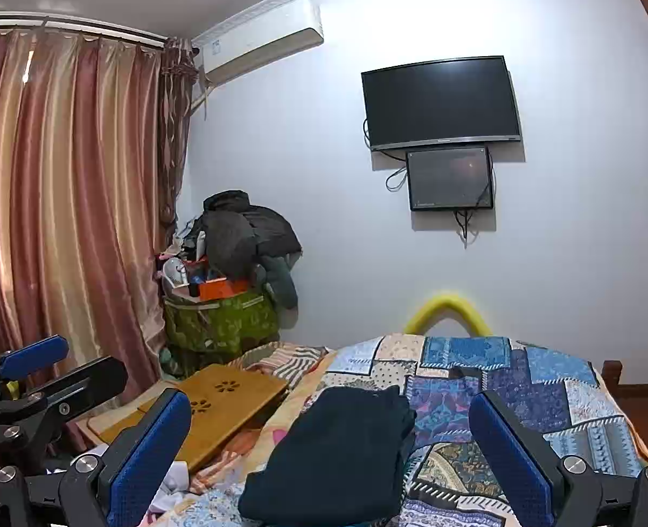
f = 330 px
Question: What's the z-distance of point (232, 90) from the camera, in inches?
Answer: 77.1 in

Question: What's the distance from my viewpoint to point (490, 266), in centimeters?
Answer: 144.9 cm

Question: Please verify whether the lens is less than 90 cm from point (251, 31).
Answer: no

